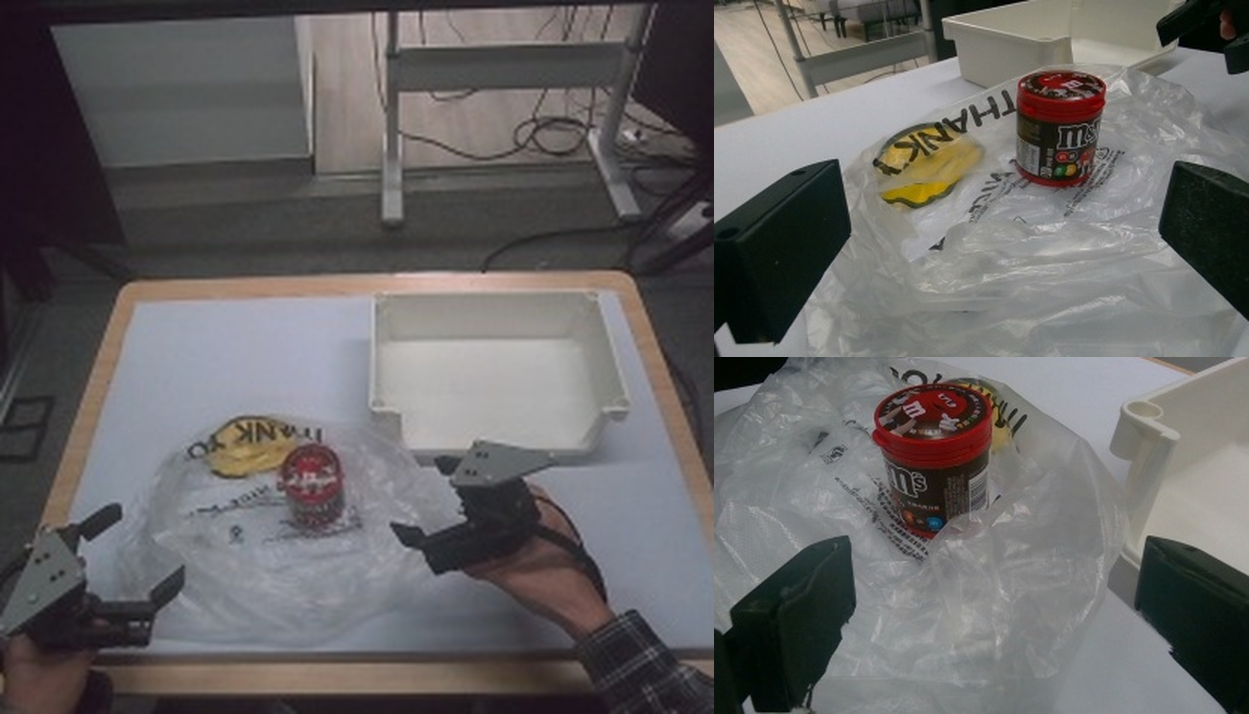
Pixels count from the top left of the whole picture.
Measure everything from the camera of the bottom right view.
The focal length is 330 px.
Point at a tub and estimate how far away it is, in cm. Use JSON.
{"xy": [938, 460], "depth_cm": 16.6}
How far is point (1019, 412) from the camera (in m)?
0.225
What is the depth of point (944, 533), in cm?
17.2
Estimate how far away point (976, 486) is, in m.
0.189
